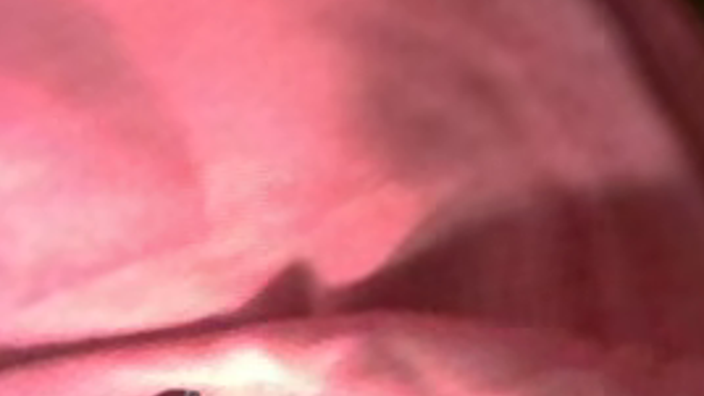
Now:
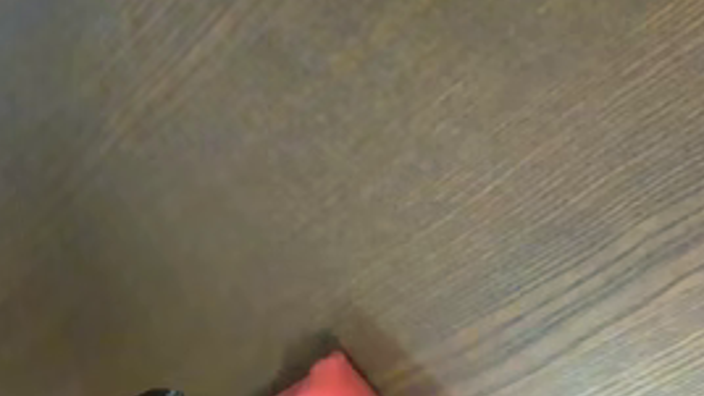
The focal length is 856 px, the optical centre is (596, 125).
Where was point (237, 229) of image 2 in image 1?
out of view
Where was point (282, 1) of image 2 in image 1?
out of view
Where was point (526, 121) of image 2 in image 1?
out of view
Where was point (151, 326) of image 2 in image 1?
out of view
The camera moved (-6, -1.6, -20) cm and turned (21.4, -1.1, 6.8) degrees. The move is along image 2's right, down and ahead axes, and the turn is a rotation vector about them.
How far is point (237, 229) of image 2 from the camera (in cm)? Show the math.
Match in image 1: out of view, so can't triangulate
Depth by eye: about 36.1 cm
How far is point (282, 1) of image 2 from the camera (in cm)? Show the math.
Match in image 1: out of view, so can't triangulate
Depth by eye: about 32.2 cm
